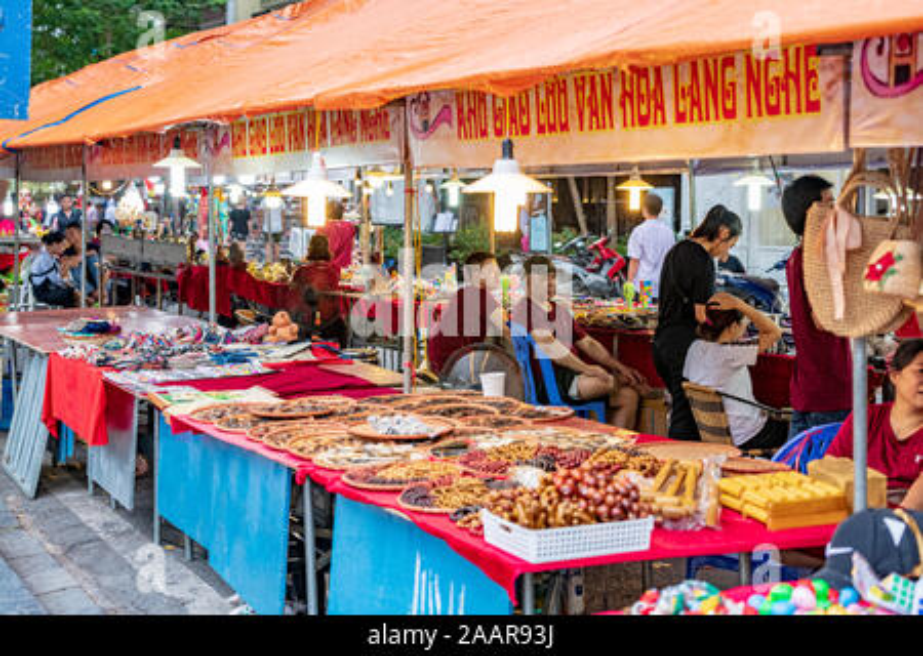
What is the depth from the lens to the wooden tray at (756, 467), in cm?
413.3
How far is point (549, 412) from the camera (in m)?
5.441
